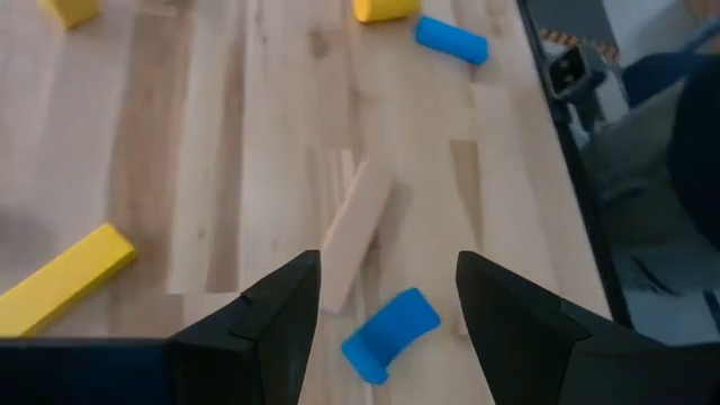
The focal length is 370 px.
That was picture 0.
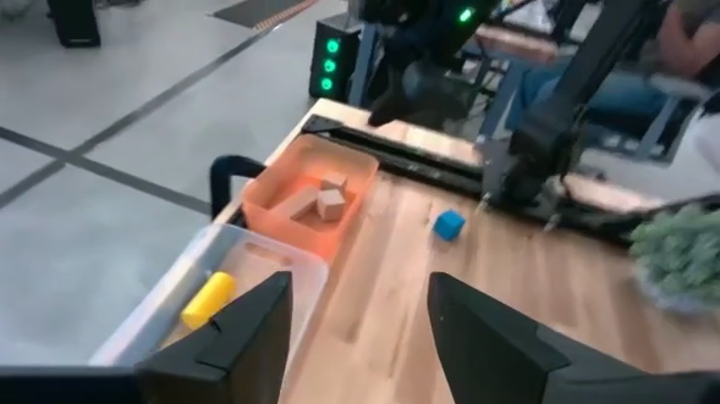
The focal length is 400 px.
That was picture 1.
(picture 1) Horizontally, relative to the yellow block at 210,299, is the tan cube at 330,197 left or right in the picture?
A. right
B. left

A. right

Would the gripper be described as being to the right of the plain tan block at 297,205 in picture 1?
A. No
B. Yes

B. Yes

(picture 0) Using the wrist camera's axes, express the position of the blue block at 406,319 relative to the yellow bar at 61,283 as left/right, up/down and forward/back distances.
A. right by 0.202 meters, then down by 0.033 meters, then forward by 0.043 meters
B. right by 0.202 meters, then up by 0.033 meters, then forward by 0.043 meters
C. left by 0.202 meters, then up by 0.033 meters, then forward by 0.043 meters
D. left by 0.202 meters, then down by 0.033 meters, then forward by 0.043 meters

A. right by 0.202 meters, then down by 0.033 meters, then forward by 0.043 meters

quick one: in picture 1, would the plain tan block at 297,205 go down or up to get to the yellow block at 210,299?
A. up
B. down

B. down

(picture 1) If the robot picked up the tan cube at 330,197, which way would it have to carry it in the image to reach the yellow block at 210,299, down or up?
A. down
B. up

A. down

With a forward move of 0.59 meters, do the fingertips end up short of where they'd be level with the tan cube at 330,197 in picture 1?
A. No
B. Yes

A. No

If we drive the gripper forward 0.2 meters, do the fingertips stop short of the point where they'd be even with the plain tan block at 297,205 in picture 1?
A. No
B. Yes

B. Yes

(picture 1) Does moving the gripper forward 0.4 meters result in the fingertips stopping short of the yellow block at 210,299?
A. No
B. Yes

A. No

